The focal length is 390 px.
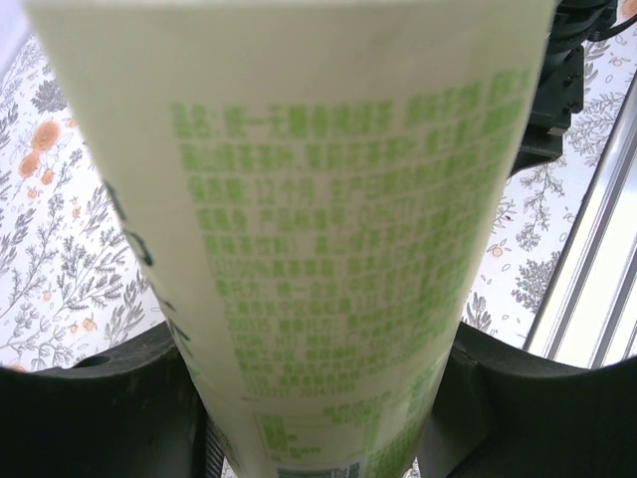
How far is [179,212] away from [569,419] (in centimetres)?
5.6

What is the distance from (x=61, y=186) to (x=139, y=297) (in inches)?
7.20

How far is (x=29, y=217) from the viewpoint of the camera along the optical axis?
1.508ft

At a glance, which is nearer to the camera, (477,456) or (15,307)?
(477,456)

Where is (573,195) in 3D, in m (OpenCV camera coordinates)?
(0.214, -0.036, 0.318)

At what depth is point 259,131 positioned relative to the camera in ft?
0.144

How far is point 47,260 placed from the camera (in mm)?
438

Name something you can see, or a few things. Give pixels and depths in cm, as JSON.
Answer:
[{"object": "green-printed label", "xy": [318, 200], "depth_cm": 4.8}]

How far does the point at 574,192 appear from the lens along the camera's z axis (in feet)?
1.045

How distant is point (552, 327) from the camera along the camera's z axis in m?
0.301

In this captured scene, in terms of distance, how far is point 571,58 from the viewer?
0.230m

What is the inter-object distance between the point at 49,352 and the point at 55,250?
0.366ft

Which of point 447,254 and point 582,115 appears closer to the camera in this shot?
point 447,254

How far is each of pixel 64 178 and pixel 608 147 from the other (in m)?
0.560

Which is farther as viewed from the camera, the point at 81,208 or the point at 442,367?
the point at 81,208

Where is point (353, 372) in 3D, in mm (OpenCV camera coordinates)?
(7, 23, 66)

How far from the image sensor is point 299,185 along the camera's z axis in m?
0.047

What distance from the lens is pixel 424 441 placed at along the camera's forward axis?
0.102 meters
